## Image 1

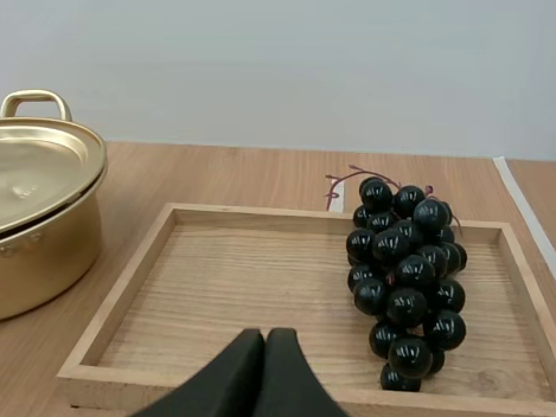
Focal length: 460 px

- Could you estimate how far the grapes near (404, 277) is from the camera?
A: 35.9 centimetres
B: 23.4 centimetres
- B
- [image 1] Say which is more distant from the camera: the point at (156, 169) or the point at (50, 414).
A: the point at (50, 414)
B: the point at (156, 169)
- B
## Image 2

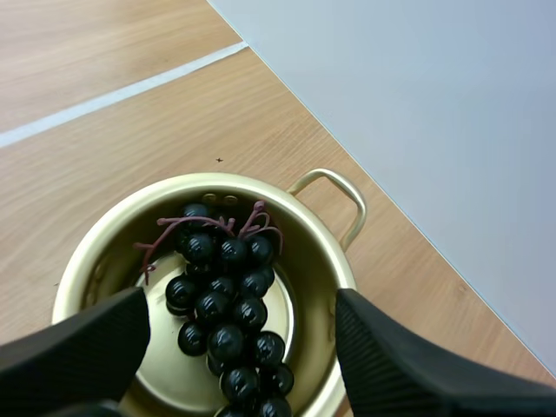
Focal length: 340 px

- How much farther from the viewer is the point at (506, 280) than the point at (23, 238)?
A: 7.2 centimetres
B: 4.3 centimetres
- B
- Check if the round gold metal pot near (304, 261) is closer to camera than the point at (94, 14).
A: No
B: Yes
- B
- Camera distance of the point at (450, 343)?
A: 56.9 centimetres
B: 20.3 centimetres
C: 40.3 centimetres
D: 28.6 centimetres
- D
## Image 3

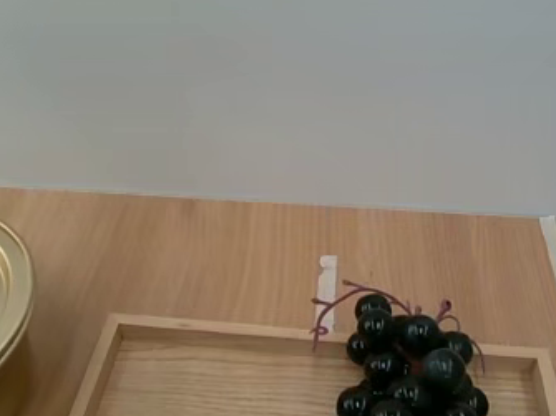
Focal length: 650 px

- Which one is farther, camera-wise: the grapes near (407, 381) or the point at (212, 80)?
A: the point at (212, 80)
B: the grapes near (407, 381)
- A
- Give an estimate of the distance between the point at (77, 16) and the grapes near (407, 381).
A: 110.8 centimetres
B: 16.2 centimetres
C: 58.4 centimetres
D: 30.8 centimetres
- D
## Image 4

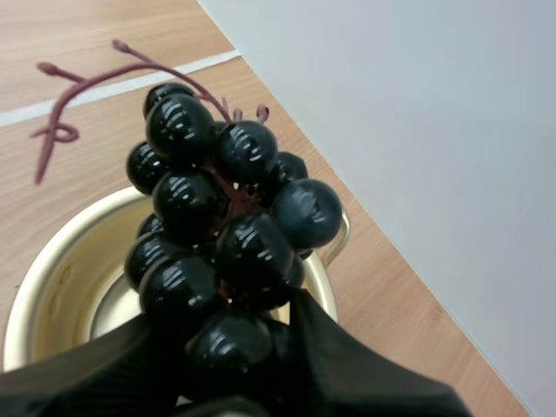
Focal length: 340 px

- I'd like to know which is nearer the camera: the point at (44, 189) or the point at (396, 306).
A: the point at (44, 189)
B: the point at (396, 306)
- A
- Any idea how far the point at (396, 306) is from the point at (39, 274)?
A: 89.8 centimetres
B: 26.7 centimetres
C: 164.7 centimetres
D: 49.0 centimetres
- B
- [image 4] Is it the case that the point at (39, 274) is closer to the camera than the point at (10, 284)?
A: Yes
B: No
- A
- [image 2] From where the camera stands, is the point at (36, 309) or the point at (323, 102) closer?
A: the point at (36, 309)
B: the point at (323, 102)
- A
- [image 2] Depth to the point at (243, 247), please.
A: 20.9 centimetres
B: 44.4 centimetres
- A
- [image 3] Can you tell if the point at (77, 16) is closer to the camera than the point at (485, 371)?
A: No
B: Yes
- A
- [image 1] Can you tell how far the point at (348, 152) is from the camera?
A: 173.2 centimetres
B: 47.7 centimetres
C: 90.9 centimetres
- B
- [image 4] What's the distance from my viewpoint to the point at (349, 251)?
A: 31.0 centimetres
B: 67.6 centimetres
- A
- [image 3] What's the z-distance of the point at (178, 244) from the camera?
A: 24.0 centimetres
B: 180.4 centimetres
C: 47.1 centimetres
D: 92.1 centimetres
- C
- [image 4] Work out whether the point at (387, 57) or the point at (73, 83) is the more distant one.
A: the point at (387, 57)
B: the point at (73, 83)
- B
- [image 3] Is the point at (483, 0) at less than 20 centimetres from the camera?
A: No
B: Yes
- A
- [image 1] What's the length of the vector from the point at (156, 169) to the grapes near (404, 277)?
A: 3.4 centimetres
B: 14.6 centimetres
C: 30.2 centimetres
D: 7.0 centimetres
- C
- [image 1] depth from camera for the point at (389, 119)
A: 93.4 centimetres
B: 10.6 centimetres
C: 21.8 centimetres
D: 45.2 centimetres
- D
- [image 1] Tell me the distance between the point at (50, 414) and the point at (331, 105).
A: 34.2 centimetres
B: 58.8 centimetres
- A
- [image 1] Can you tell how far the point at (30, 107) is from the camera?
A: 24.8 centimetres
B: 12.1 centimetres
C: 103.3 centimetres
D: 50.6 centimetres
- D
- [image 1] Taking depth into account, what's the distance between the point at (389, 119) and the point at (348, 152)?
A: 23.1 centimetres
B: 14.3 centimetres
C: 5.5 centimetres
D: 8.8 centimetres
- C
